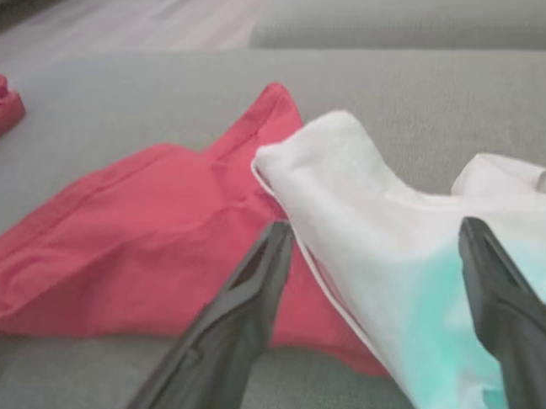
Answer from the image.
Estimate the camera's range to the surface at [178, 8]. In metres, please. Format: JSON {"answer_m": 1.987}
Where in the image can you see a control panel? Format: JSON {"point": null}
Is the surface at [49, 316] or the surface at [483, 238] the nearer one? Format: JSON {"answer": "surface at [483, 238]"}
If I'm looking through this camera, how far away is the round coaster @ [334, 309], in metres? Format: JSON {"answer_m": null}
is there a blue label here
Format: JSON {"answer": false}
